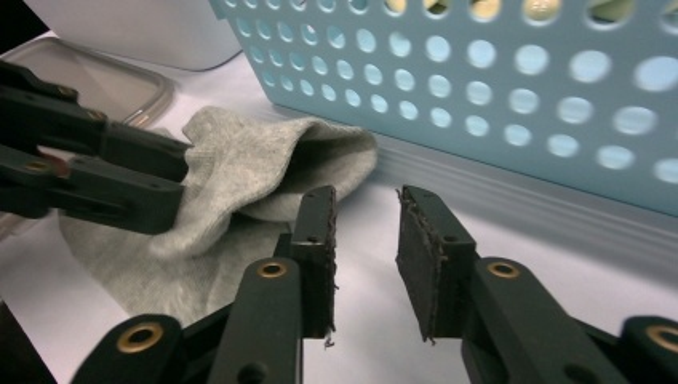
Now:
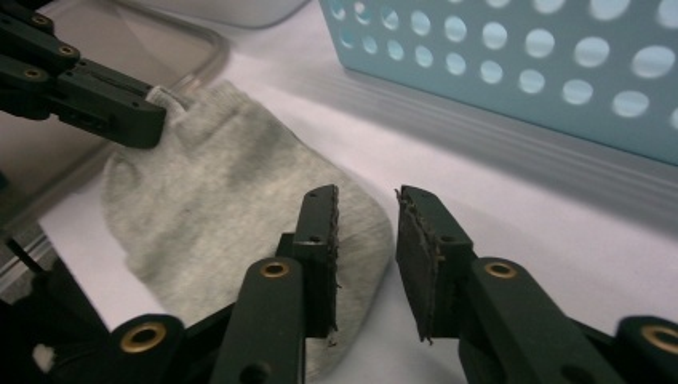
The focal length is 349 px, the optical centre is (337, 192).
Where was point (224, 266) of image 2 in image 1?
[151, 279]
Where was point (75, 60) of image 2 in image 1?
moved
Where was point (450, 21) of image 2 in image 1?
[338, 64]
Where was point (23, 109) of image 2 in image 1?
moved
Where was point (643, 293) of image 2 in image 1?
hidden
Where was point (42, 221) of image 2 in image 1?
out of view
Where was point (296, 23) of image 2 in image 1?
[236, 65]
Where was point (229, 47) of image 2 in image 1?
[174, 87]
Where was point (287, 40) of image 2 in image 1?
[226, 81]
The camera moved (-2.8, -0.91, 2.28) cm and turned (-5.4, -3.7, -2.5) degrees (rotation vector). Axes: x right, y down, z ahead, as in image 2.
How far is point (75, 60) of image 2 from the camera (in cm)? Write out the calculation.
Match in image 1: it moved, so can't triangulate
Depth ≈ 15.9 cm
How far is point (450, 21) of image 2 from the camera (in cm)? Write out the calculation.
Match in image 1: (338, 64)
Lens distortion: small
Corrected for the turn = (338, 64) rotated by (5.4, 3.7, 2.5) degrees = (368, 25)
Disparity in x = 368 - 450 = -82 px
Pixels from centre = 368 - 337 = 31 px
Depth = (focal length * move right - pixels from centre * move ahead) / disparity = (349 * (-2.8) - 31 * 2.28) / (-82) = (-977.2 - 70.68) / (-82) = -1047.88 / (-82) = 12.8 cm
